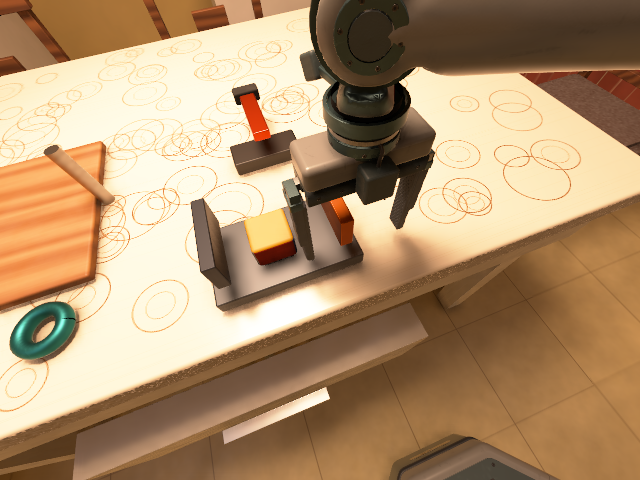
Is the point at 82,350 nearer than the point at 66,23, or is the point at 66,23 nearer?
the point at 82,350

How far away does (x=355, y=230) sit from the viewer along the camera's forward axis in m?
0.442

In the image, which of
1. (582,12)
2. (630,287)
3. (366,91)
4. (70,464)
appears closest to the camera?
(582,12)

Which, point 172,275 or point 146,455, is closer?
point 172,275

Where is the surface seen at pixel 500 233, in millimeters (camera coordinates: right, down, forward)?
(286, -10, 424)

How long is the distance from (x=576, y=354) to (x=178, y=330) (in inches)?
54.28

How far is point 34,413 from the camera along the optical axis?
0.333 m

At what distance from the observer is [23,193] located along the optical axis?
19.92 inches

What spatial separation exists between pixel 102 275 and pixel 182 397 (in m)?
0.291

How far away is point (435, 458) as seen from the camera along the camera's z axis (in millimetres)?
741

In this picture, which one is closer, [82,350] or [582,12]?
[582,12]

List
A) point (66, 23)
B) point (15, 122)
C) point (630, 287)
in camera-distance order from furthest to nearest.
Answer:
point (66, 23) > point (630, 287) > point (15, 122)

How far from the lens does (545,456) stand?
2.878 feet

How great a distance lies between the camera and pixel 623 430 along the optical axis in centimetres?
89.9

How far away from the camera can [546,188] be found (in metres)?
0.464

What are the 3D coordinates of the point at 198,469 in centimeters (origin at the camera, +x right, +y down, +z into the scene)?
(-41.4, 78.1, 91.2)

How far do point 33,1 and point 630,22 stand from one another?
9.377ft

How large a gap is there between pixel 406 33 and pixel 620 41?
0.341ft

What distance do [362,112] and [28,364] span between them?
52.7cm

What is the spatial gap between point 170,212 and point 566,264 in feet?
5.143

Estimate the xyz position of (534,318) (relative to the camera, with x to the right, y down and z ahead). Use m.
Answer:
(0.879, 0.322, 1.098)

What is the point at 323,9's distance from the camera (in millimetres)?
141

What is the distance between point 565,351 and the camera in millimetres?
1030
